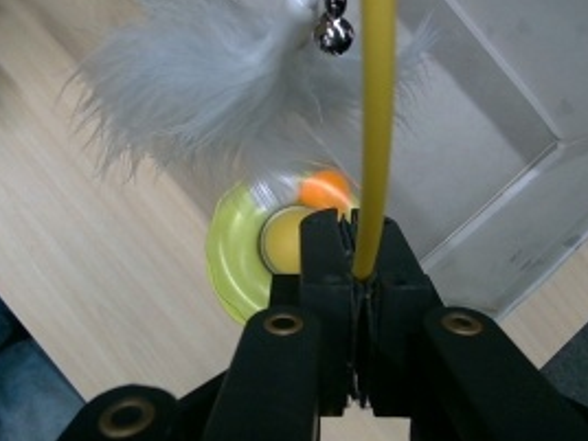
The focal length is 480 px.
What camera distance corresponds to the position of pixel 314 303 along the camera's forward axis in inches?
3.28

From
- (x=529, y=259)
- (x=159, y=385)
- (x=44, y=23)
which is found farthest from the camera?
(x=44, y=23)

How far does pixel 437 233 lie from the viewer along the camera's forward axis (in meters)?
0.489

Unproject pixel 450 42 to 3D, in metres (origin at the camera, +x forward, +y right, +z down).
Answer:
(0.510, 0.169, -0.192)

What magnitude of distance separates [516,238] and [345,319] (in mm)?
345

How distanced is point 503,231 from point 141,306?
0.345 m

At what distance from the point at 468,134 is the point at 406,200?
0.325 feet

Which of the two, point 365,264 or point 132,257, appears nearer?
point 365,264

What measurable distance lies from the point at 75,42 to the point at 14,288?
0.252 m

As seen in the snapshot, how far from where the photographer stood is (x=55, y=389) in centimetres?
47.9

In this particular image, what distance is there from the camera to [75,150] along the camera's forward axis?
47.6 cm

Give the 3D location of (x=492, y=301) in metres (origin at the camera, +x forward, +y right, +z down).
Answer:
(0.312, 0.131, 0.054)

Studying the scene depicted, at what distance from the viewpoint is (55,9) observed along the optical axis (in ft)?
1.607

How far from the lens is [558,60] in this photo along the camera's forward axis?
451 mm

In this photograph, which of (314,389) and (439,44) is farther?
(439,44)

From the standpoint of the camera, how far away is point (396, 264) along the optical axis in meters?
0.088

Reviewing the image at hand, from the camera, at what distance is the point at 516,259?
34.4 centimetres
